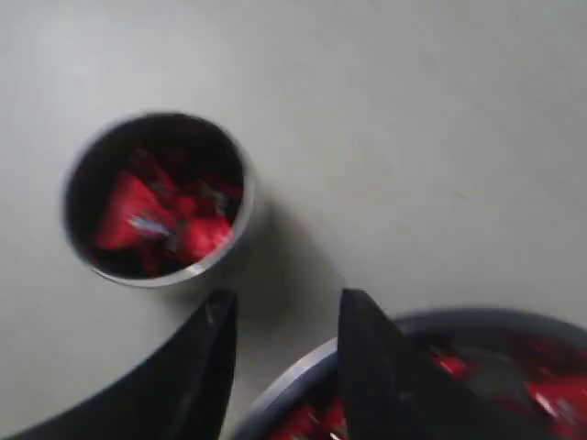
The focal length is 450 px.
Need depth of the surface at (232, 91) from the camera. 244 mm
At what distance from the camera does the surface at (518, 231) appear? 229 mm
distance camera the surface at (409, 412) 66 mm
